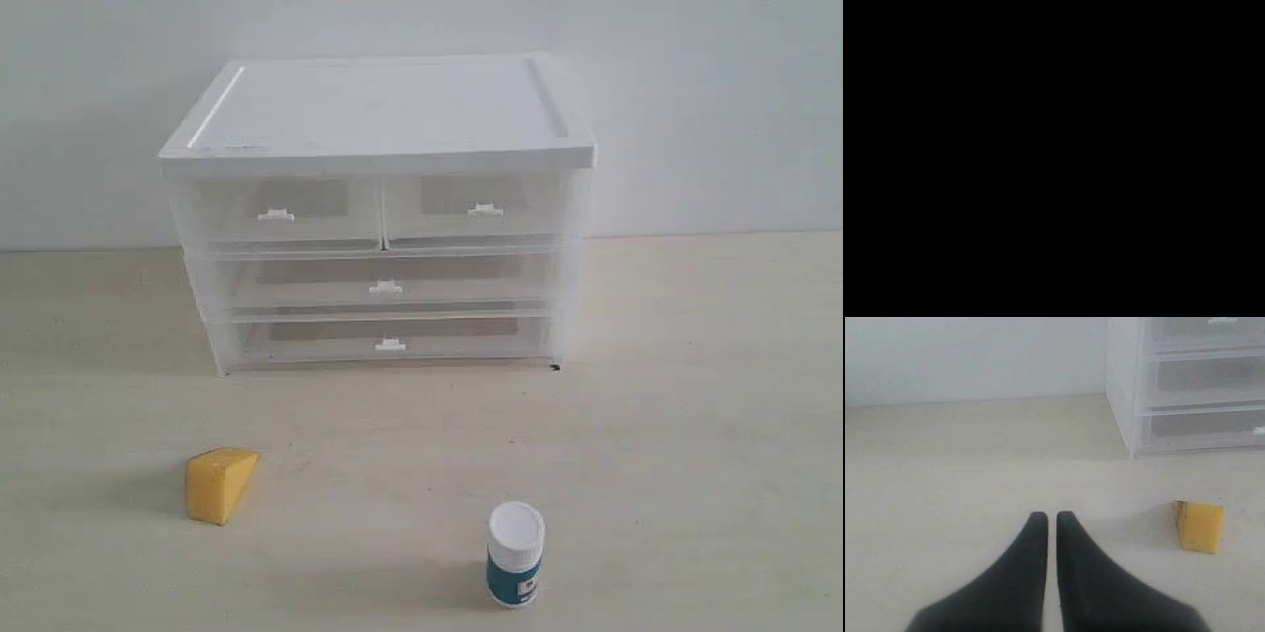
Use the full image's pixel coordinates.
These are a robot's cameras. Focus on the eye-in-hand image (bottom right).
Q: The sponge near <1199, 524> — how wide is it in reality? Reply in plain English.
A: roughly 1.7 inches
